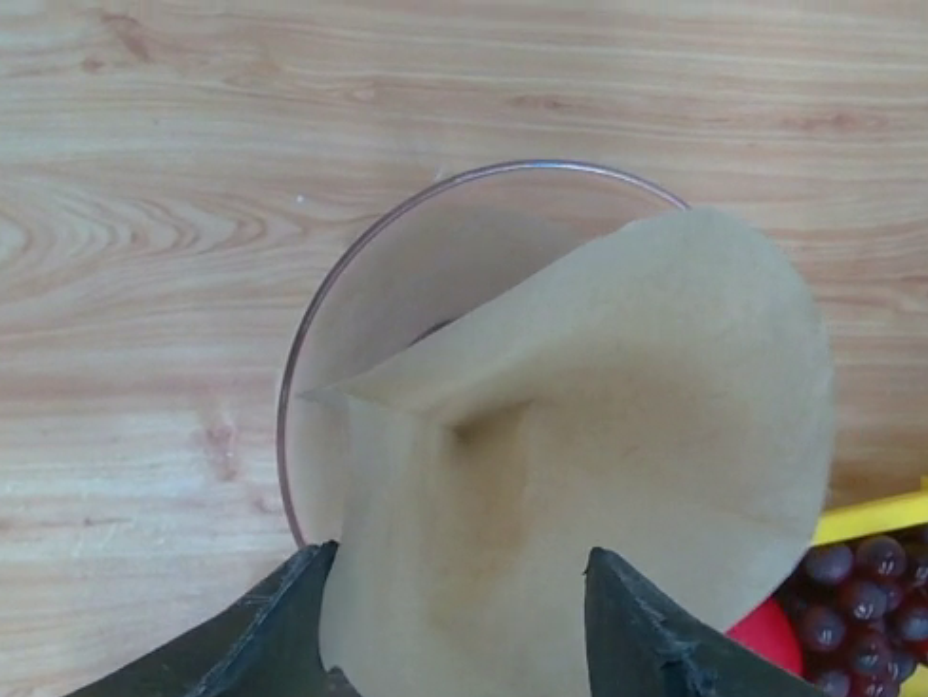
Query: Gripper pointing at the brown coffee filter at (596, 420) with under 50 mm of offset from its axis? Return a boolean.
Result: true
Query: Estimate how much forward motion is left before the fingertips draw level with the brown coffee filter at (596, 420). Give it in millimeters. Use a full sentence.
Result: The along-axis distance from the fingertips to the brown coffee filter at (596, 420) works out to 23 mm.
